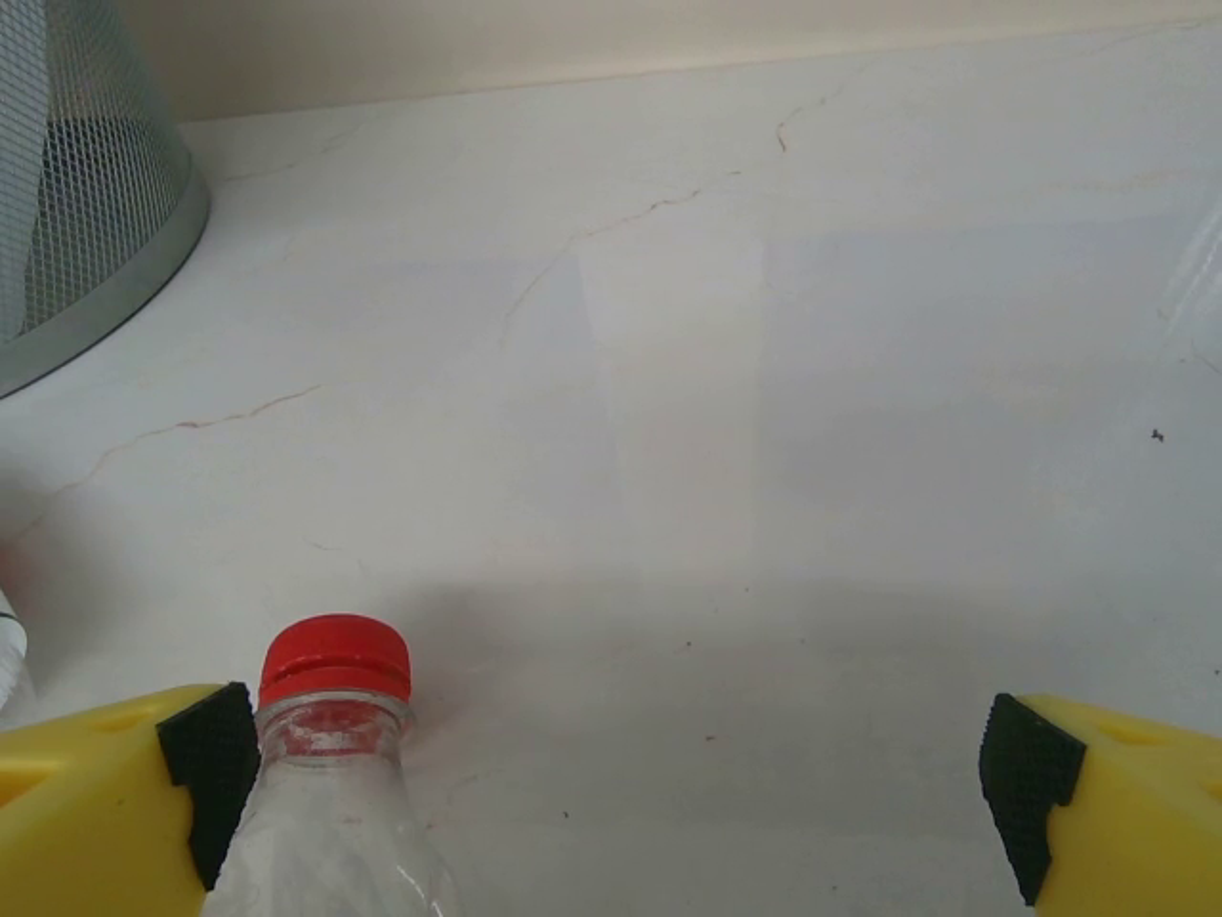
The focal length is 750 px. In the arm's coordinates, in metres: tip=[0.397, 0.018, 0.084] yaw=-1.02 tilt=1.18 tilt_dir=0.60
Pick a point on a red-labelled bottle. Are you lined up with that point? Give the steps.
Red-labelled bottle: at (329, 841)
Where the gripper would land if it went straight down: (658, 863)
Offset right in the image ≈ -0.055 m
Offset up in the image ≈ -0.002 m
Image right, in the arm's axes = (cos(yaw), sin(yaw)) = (cos(-1.02), sin(-1.02)) = (0.523, -0.852)
Image up, in the arm's axes = (-sin(yaw), cos(yaw)) = (0.852, 0.523)
Move = offset right * image right + offset up * image up = -0.055 * (0.523, -0.852) + (-0.002) * (0.852, 0.523) = (-0.030, 0.046) m
Target = tip + move = (0.397, 0.018) + (-0.030, 0.046) = (0.367, 0.064) m
Distance to move = sqrt((-0.030)^2 + 0.046^2) = 0.055 m
Lined up (within 0.02 m)? 0.055 >= 0.02, so no
